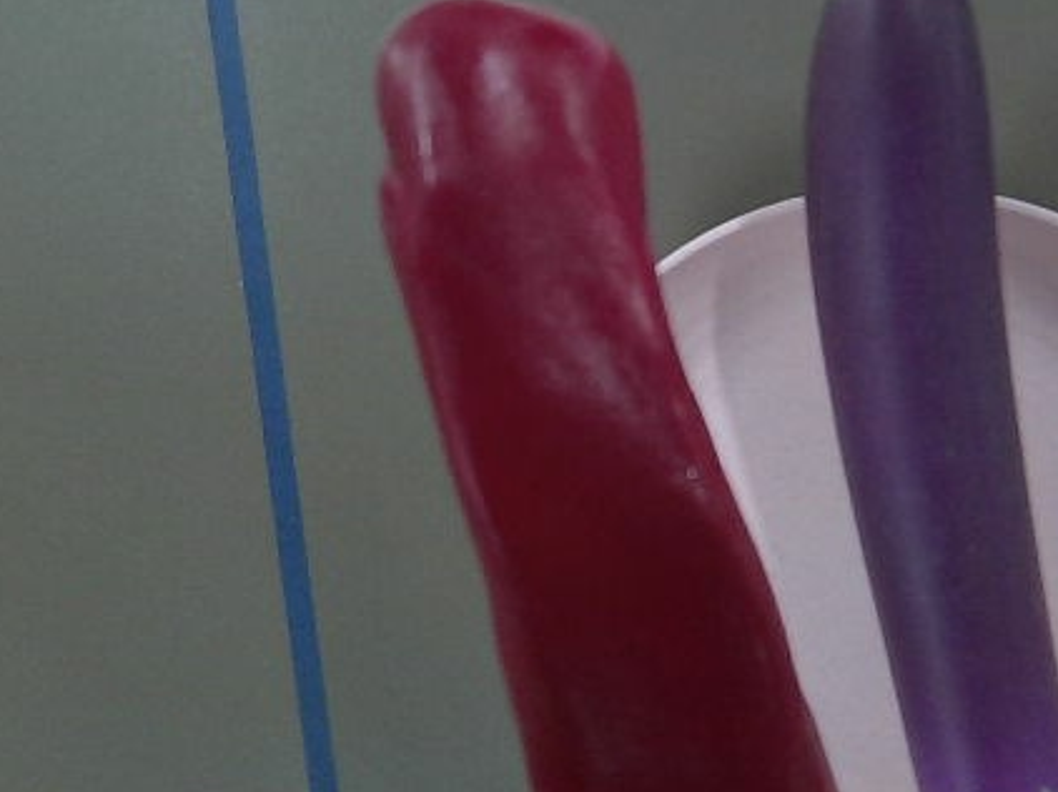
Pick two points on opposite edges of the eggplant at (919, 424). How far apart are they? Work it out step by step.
Real span: about 4.1 cm
Edges: (839, 435), (1013, 412)
Apparent span = sqrt((1013 - 839)^2 + (435 - 412)^2) = 176 px
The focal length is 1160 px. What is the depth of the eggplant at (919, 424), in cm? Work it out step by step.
Distance = focal length * real span / apparent span = 1160 * 4.1 / 176 = 27.0 cm
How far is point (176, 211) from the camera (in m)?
0.382
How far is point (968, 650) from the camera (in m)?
0.272
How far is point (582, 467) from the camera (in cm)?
14.9
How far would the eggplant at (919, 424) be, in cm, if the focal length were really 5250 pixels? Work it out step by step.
Distance = focal length * real span / apparent span = 5250 * 4.1 / 176 = 122.3 cm
